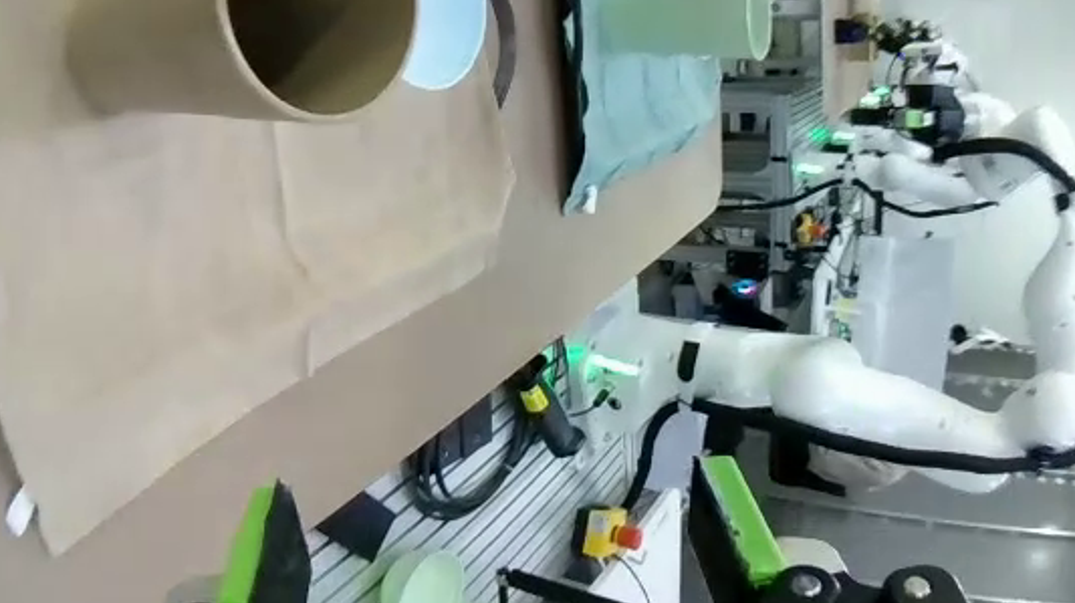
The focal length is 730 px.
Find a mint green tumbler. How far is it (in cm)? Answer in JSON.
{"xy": [698, 13], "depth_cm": 66.4}
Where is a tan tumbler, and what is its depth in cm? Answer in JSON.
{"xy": [273, 9], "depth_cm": 28.0}
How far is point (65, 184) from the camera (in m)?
0.28
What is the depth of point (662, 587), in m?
1.31
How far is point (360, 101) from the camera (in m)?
0.23
